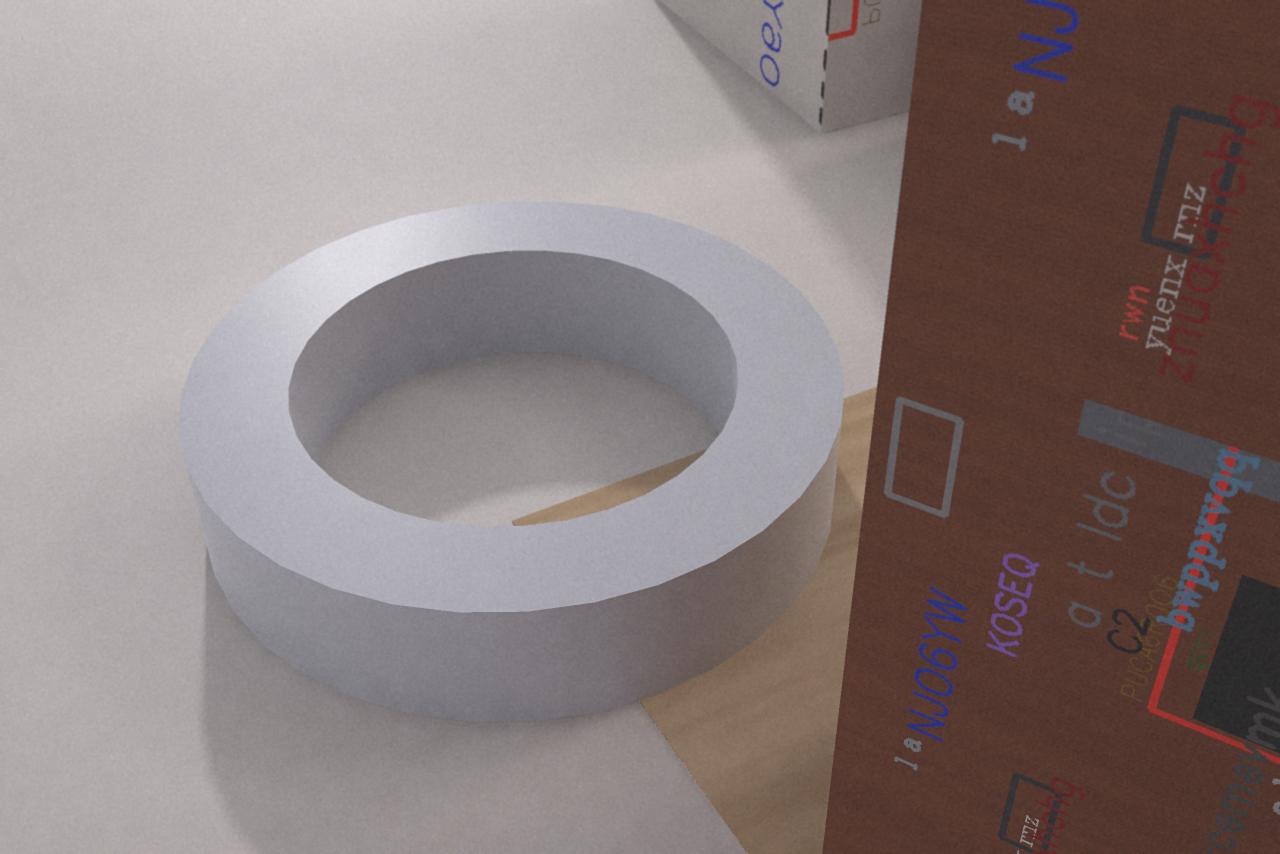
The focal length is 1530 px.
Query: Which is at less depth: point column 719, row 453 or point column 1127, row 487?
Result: point column 1127, row 487
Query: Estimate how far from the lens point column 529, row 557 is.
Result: 22.5 cm
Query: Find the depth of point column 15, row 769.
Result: 22.6 cm
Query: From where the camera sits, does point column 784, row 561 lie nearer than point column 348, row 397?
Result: yes
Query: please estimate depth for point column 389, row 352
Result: 29.0 cm
